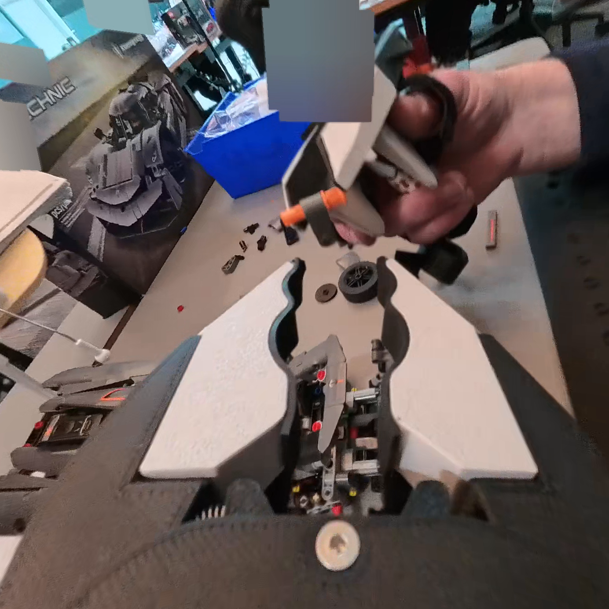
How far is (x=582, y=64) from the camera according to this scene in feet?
0.69

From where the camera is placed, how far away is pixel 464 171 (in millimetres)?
228

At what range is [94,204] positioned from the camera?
498 millimetres

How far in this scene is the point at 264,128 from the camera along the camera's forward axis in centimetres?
48.7

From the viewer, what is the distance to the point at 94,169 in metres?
0.50

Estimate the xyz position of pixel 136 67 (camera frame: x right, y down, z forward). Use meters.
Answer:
(-0.261, -0.376, 0.586)

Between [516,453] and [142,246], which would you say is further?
[142,246]

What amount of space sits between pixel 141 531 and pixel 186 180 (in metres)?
0.67

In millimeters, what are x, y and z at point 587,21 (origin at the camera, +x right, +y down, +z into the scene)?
(1355, -1353, 1535)

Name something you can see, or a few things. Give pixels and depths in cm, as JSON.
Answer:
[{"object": "loose wheel", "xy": [358, 281], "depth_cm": 32.9}, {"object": "lego model", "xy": [330, 416], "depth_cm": 18.2}, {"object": "table", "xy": [202, 279], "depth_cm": 49.8}]

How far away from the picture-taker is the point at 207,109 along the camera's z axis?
2.88 m

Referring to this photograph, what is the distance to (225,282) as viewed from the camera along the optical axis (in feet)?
1.53

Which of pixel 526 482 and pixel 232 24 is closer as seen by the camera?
pixel 526 482

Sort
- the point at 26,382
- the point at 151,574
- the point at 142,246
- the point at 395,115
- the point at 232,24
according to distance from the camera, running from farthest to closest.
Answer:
the point at 142,246, the point at 26,382, the point at 232,24, the point at 395,115, the point at 151,574

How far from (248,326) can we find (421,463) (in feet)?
0.18

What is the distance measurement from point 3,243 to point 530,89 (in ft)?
1.31

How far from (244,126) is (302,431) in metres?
0.42

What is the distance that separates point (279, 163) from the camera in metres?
0.54
